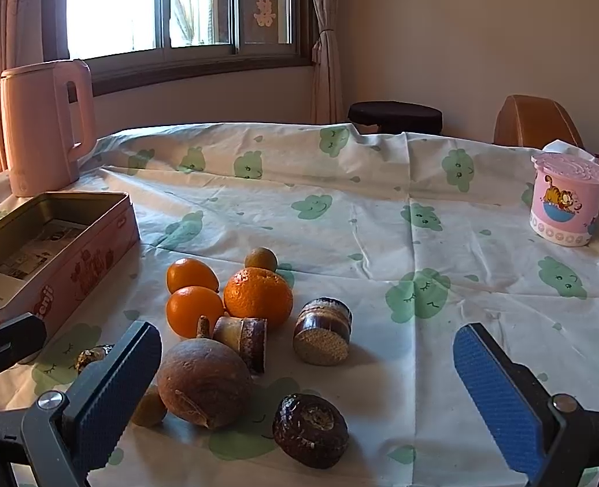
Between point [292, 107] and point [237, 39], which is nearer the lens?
Point [237, 39].
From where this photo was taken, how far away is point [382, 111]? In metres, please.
~1.98m.
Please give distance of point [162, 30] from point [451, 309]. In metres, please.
~1.64m.
